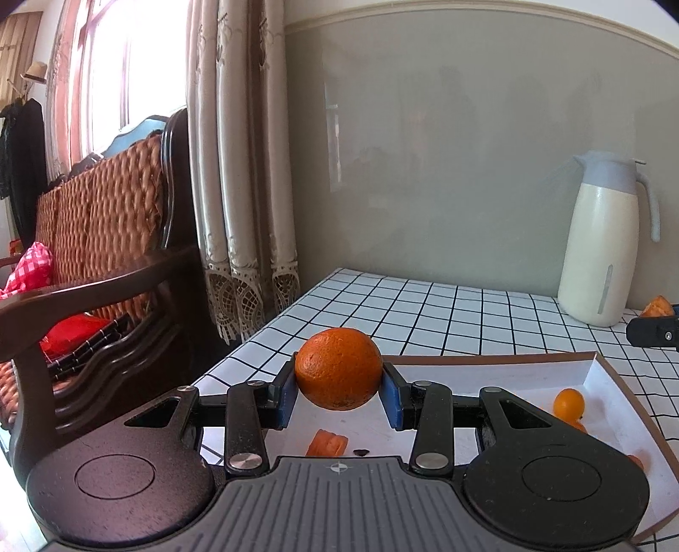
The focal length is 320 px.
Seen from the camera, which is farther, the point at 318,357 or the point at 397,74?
the point at 397,74

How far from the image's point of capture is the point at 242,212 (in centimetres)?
55.3

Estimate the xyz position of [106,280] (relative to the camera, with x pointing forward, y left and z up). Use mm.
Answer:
(445, 407, 20)

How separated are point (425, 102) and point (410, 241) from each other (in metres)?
0.267

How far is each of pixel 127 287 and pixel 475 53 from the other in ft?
2.485

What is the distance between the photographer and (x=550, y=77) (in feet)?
1.193

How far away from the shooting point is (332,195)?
0.618 m

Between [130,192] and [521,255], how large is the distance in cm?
89.3

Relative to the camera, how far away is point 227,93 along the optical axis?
46.5 centimetres

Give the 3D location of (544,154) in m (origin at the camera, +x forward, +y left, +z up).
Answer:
(0.426, -0.353, 0.238)

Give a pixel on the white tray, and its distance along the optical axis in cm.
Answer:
(594,374), 25.2 cm

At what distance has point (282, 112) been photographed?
0.524 m

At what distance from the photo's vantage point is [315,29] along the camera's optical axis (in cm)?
49.3

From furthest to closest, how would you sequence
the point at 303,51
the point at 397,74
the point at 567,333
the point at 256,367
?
the point at 303,51 → the point at 397,74 → the point at 567,333 → the point at 256,367

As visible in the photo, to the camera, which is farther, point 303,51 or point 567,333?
point 303,51

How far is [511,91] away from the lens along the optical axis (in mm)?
409

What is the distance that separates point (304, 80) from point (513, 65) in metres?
0.413

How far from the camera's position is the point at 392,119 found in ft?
1.695
